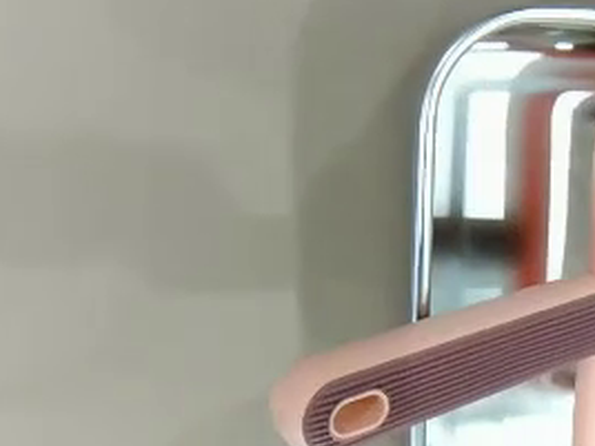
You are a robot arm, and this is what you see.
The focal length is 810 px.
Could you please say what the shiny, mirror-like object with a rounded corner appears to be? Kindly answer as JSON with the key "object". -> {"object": "metal tray"}
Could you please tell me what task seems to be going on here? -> Possibly placing or picking up a handled tool
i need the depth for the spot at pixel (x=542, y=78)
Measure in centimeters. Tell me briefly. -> About 24.8 centimeters from the camera.
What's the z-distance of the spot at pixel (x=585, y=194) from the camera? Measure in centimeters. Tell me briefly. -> Somewhere near 26.2 centimeters.
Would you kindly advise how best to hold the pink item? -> Grip it by the ribbed section
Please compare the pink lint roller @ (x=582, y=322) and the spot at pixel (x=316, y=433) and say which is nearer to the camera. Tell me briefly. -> The spot at pixel (x=316, y=433), by the look of it.
